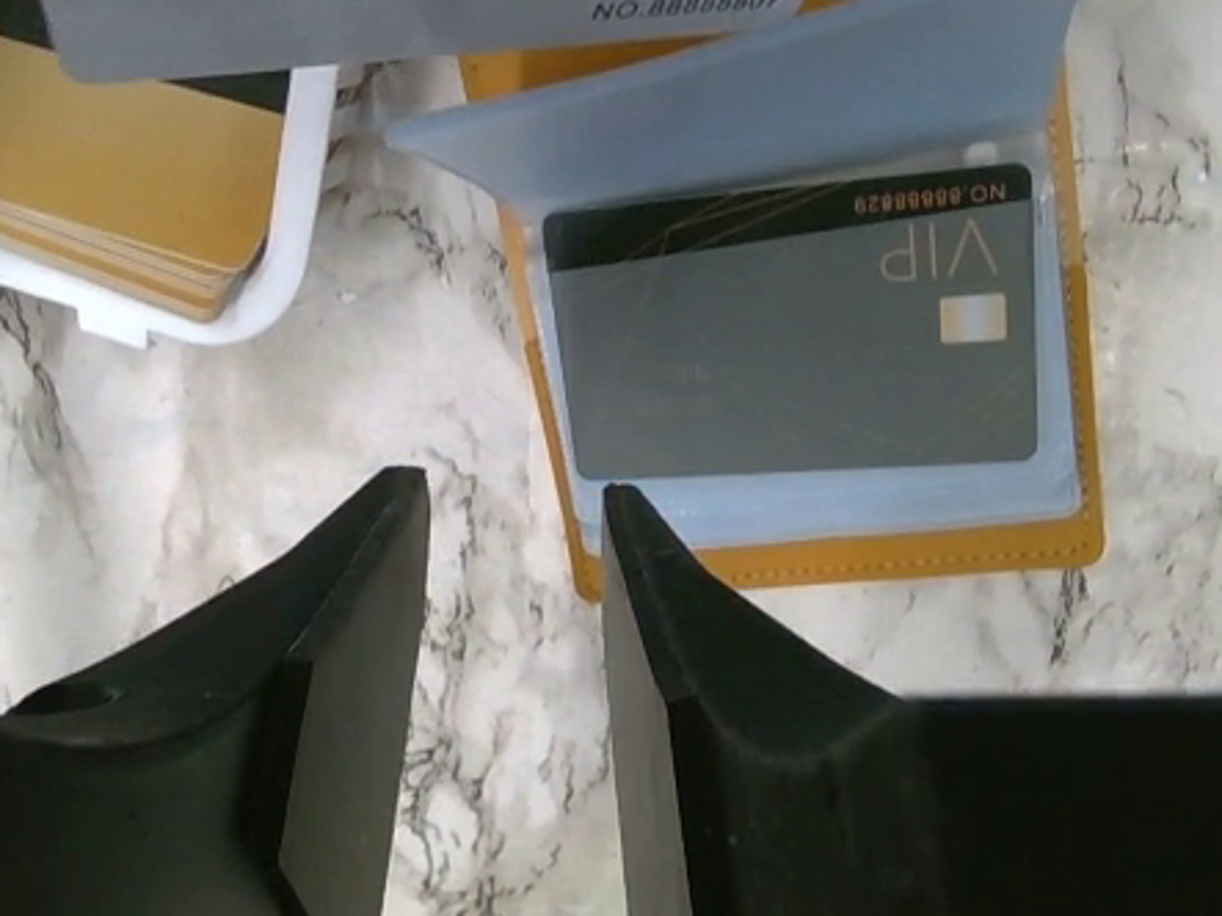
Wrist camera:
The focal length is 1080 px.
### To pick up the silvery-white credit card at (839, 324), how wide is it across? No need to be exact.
approx. 5 cm

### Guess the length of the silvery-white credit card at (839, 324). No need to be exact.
approx. 8 cm

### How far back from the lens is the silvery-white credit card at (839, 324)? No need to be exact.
approx. 19 cm

